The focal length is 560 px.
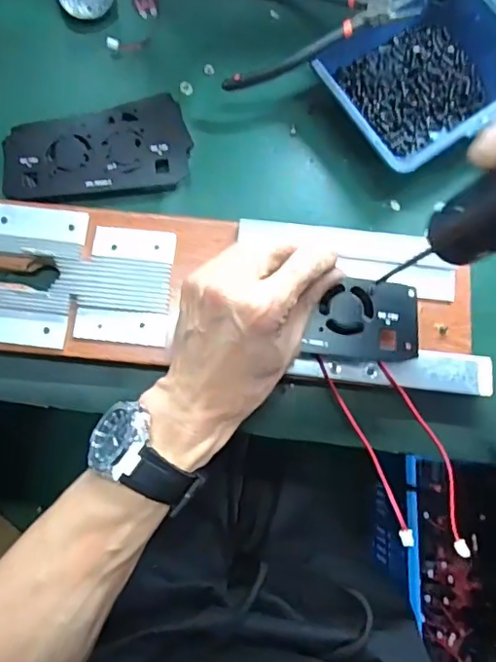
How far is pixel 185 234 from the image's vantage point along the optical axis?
0.414m

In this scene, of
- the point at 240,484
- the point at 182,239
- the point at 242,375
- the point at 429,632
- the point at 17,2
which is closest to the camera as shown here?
the point at 242,375

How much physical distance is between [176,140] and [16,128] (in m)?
0.135

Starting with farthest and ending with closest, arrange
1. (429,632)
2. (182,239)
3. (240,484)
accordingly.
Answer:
(429,632) > (240,484) > (182,239)

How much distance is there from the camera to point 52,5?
0.456 metres

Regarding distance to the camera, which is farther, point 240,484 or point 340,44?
point 240,484

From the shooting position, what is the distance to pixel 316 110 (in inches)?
17.98

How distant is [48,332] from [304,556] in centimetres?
30.8

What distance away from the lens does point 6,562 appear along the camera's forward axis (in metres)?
0.342

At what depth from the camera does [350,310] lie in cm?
39.4

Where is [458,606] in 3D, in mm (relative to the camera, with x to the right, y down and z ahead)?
(374, 489, 1070)

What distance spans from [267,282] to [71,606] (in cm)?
21.9

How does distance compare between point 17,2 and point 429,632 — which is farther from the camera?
point 429,632

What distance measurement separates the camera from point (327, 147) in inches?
17.80

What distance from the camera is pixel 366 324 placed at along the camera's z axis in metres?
0.391

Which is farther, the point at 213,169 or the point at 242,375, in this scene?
the point at 213,169

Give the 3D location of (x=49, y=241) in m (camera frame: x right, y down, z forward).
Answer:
(-0.145, -0.065, 0.399)

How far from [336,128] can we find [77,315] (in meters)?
0.255

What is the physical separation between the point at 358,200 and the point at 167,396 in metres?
0.221

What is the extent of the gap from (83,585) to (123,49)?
405mm

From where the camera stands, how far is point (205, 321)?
1.079 ft

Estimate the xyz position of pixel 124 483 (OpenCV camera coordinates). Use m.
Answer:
(-0.072, 0.089, 0.335)

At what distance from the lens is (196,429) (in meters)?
0.344
